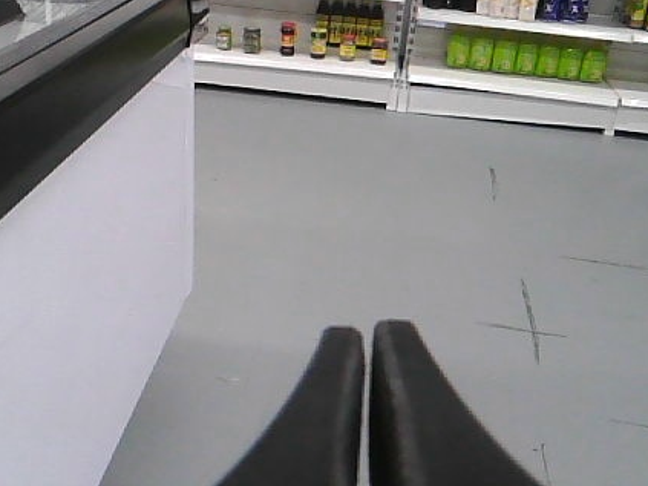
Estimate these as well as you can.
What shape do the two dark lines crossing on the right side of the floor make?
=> They make a cross, like a plus sign.
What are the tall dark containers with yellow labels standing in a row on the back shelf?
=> Bottles
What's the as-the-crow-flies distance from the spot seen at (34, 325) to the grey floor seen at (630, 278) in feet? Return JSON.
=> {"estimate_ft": 5.8}
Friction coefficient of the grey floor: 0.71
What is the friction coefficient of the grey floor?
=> The friction coefficient of the grey floor is 0.71.
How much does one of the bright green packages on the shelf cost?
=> Can't tell from the photo.
